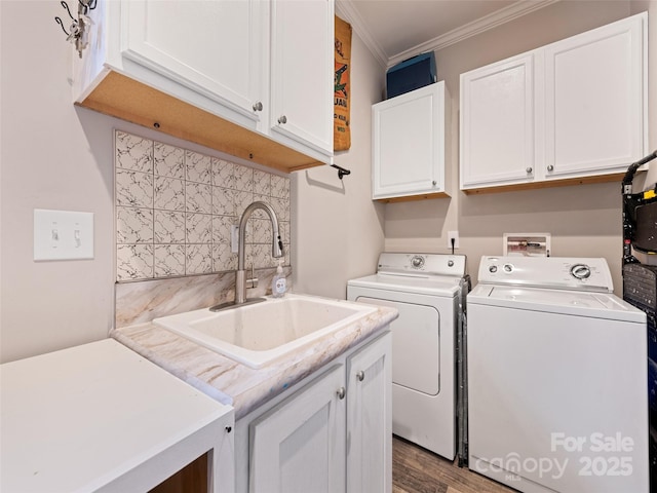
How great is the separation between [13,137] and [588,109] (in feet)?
8.16

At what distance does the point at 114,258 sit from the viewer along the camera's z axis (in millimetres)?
886

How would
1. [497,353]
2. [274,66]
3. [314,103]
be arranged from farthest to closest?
[497,353]
[314,103]
[274,66]

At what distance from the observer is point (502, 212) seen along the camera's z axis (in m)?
2.08

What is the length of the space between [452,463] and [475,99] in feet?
7.64

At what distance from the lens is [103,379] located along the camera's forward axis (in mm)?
583

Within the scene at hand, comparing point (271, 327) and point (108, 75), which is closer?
point (108, 75)

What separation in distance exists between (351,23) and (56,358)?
2.52m

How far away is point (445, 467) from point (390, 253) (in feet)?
4.83

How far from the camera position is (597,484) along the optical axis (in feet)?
4.09

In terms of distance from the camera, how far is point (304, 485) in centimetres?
71

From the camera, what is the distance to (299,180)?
5.30 feet

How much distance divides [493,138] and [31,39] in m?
2.21

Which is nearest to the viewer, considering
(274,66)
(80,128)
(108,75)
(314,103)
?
(108,75)

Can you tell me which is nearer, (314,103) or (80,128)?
(80,128)

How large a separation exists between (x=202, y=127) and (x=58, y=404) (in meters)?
0.86

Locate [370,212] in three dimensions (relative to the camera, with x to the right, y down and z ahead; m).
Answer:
(0.36, -0.29, 2.36)

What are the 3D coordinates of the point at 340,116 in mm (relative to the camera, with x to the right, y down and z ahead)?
(83, -917, 1945)

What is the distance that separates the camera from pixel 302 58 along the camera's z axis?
44.5 inches

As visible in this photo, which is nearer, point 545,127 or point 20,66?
point 20,66

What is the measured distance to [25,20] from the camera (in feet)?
2.41

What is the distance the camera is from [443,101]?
2.02 meters

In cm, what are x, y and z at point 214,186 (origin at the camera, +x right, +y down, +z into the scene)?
(-48, -25, 116)
